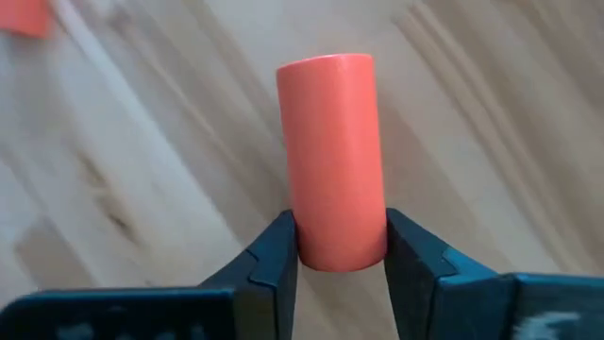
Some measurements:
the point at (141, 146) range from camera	14.7 cm
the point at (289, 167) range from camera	9.6 cm
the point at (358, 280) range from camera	12.7 cm
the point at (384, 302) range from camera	12.5 cm
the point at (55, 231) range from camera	17.0 cm
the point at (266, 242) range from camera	8.0 cm
